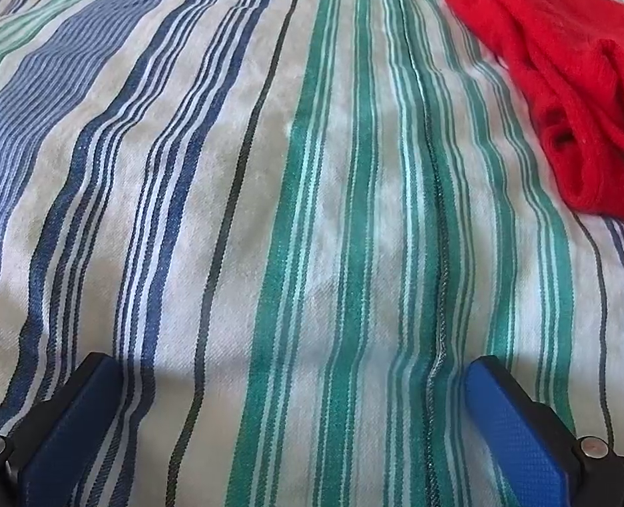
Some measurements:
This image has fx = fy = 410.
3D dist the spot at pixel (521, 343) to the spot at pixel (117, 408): 100 millimetres
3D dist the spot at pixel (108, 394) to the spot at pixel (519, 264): 112 millimetres
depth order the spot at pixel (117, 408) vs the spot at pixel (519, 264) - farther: The spot at pixel (519, 264)
